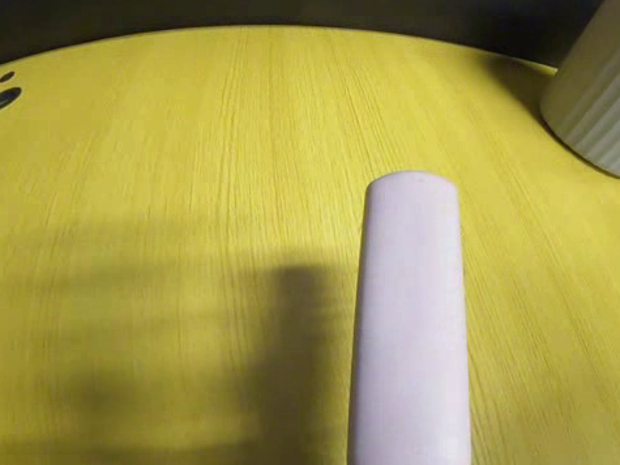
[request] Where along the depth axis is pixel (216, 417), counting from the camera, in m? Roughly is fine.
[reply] 0.19 m.
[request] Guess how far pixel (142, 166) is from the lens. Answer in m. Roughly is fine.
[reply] 0.29 m.
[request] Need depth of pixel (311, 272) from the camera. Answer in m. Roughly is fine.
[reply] 0.25 m.
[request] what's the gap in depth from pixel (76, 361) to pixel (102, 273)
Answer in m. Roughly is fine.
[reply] 0.04 m.
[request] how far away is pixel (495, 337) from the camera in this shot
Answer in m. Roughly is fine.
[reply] 0.23 m.
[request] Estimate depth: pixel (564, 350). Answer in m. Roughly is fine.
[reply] 0.23 m.
